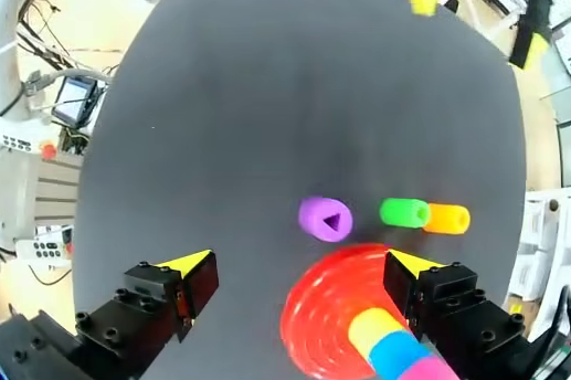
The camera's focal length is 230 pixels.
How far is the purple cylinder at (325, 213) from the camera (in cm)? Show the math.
Real size ~ 3.1 cm
Endpoints: (325, 198), (325, 241)
Size in the image = 241 - 198 = 43 px
Distance from the camera = focal length * real size / size in the image = 230 * 3.1 / 43 = 16.6 cm
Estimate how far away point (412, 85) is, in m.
0.257
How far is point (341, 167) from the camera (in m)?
0.227
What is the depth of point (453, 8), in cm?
114.0
